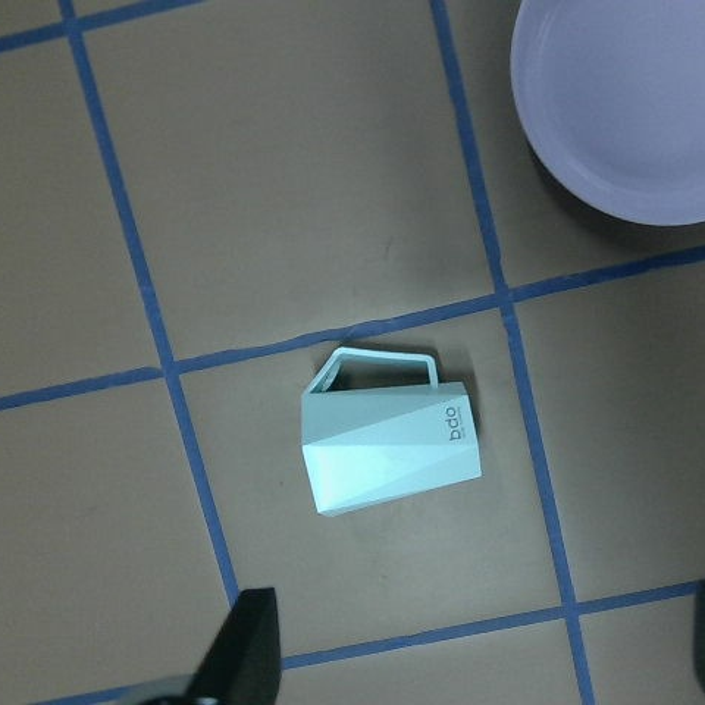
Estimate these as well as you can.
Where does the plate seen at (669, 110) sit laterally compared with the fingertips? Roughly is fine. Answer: 0.14 m to the right
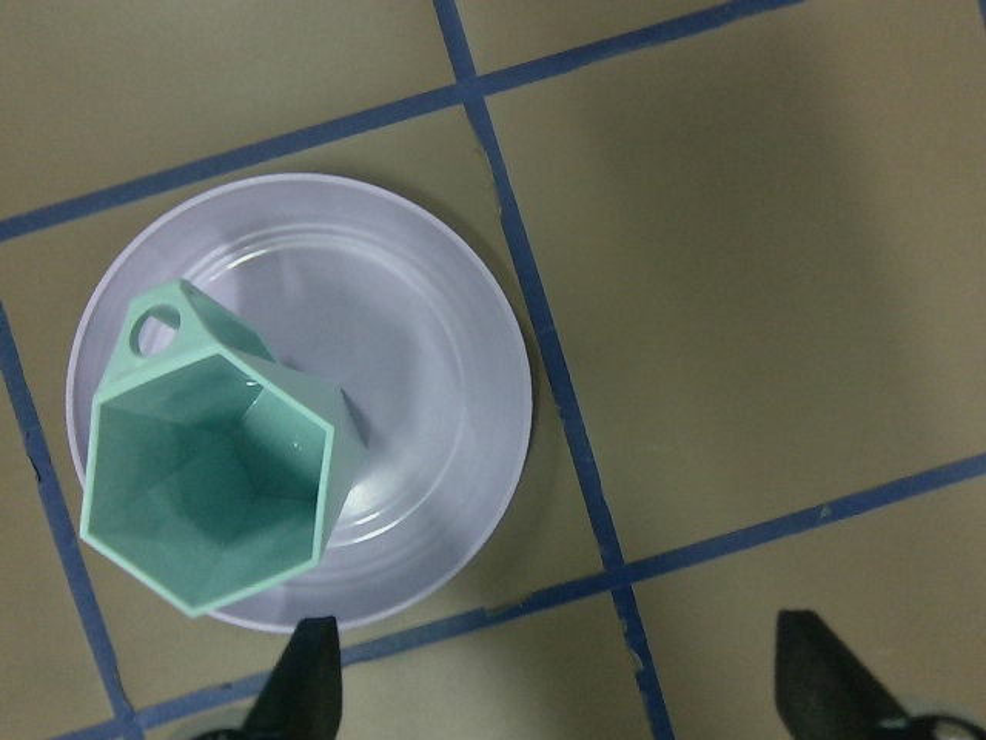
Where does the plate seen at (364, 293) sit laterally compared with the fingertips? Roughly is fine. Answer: 0.07 m to the left
